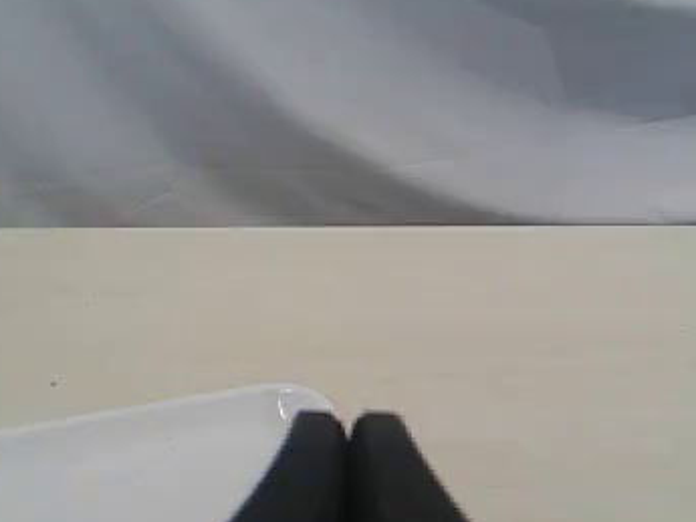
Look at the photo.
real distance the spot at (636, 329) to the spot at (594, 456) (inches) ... 5.3
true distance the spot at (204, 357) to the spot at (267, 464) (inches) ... 4.4
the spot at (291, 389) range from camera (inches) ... 20.9
